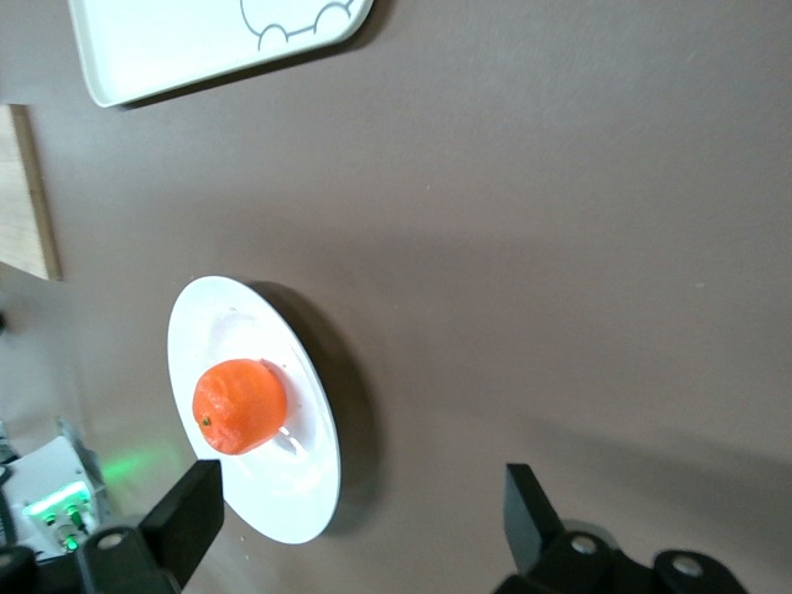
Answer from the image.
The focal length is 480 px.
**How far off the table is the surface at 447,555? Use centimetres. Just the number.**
0.0

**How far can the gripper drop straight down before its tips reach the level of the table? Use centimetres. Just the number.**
11.7

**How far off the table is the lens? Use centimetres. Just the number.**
21.9

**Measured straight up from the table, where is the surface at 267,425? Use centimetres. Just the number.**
3.4

